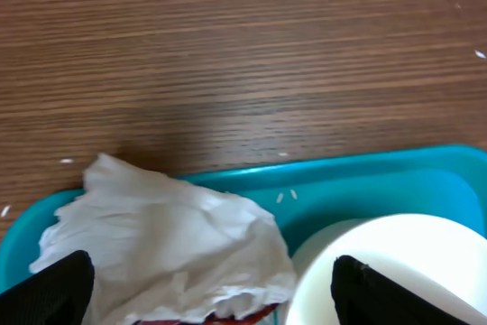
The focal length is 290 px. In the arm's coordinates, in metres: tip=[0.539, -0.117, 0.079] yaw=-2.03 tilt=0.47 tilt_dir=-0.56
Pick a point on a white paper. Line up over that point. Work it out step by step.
White paper: pixel (181, 240)
Spot straight below the gripper: (206, 235)
Offset right in the picture ~ -0.012 m
Offset up in the picture ~ -0.003 m
Picture right, in the arm's axes = (cos(yaw), sin(yaw)) = (cos(-2.03), sin(-2.03)) = (-0.443, -0.896)
Picture up, in the arm's axes = (-sin(yaw), cos(yaw)) = (0.896, -0.443)
Move = offset right * picture right + offset up * picture up = -0.012 * (-0.443, -0.896) + (-0.003) * (0.896, -0.443) = (0.003, 0.012) m
New position = tip + move = (0.539, -0.117) + (0.003, 0.012) = (0.542, -0.105) m
Distance to move = sqrt(0.003**2 + 0.012**2) = 0.012 m
Lined up before the move (within 0.02 m)? 0.012 < 0.02, so yes
